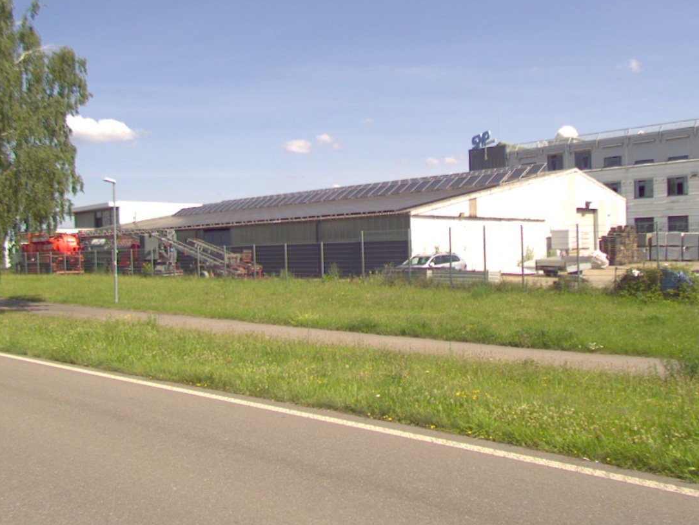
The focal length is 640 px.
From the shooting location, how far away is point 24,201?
2142 cm

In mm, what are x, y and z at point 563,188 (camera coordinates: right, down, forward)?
(15041, -5100, 45542)

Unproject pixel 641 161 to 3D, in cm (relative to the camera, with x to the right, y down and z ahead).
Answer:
(2902, -976, 6428)

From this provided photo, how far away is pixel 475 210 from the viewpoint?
121ft

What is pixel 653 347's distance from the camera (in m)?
14.1

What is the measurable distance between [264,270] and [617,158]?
4722 centimetres

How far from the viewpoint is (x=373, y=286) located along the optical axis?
27.2 metres

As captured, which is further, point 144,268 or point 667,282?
point 144,268

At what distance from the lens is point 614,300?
20.4 metres

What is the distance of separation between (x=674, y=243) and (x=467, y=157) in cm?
2666

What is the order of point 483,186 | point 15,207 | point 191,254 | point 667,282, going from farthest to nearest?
1. point 483,186
2. point 191,254
3. point 15,207
4. point 667,282

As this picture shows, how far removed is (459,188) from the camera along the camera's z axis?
43.6m

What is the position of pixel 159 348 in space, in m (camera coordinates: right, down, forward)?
(-3.11, 1.36, 10.51)

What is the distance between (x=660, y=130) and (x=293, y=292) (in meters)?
50.3

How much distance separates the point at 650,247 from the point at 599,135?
14.1 metres

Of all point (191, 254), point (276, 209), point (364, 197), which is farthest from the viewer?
point (276, 209)

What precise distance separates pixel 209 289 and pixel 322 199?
75.3 ft

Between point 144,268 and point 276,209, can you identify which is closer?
point 144,268

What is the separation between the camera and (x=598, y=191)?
50.2 metres

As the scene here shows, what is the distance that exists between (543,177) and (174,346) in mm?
37041

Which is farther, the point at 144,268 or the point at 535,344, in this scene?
the point at 144,268

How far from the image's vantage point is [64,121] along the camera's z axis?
2580 cm

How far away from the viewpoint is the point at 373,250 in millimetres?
33929
